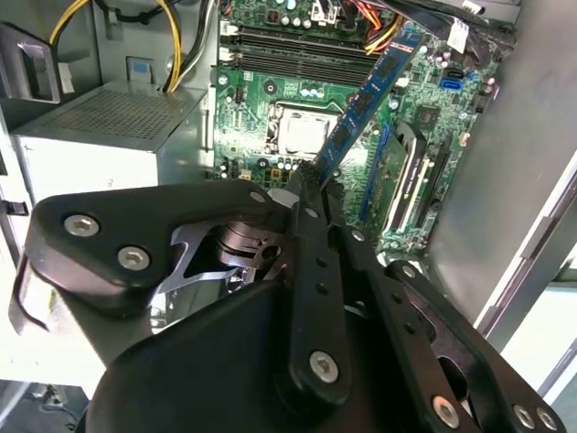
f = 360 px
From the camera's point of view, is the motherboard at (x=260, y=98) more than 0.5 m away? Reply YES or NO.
NO
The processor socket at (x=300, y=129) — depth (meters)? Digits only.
0.339
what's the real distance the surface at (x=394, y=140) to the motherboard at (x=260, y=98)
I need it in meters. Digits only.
0.126
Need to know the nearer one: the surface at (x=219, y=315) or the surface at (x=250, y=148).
surface at (x=219, y=315)
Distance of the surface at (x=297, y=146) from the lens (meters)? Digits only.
0.346
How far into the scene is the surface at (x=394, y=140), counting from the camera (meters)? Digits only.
0.313
